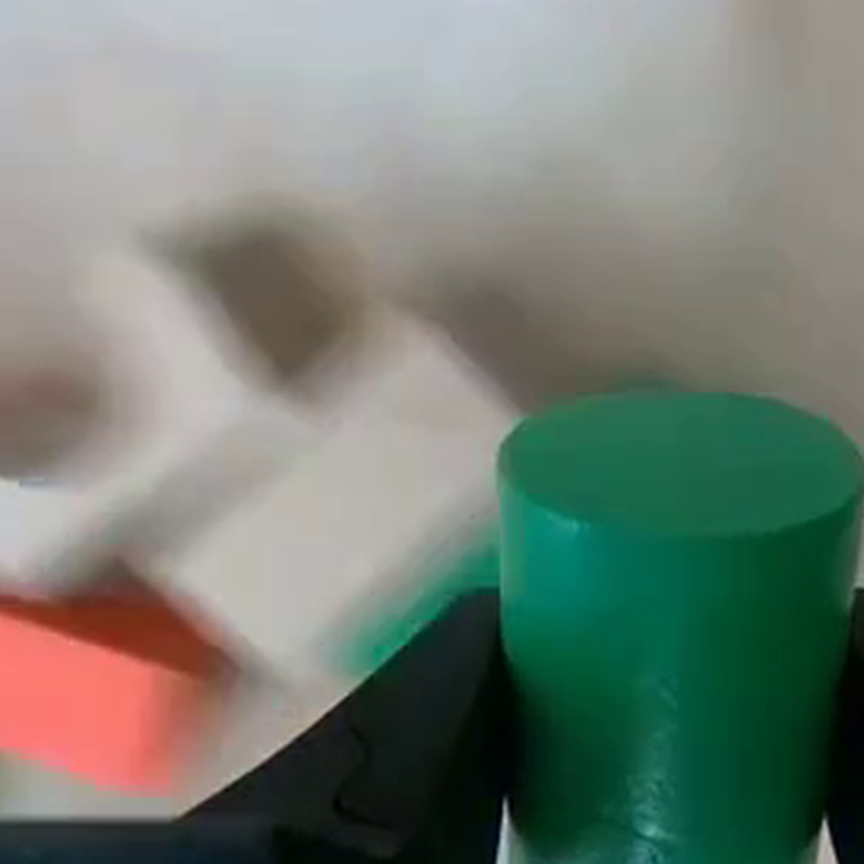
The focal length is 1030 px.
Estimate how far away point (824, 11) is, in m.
0.146
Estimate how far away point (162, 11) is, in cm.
15.8
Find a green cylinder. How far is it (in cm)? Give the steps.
Position in the image: (675, 492)
Edges: (520, 707), (833, 707)
Apparent size = 833 − 520 = 313 px
Real size ≈ 2.5 cm
Depth = focal length × real size ÷ apparent size = 1030 × 2.5 ÷ 313 = 8.2 cm
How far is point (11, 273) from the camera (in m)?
0.177
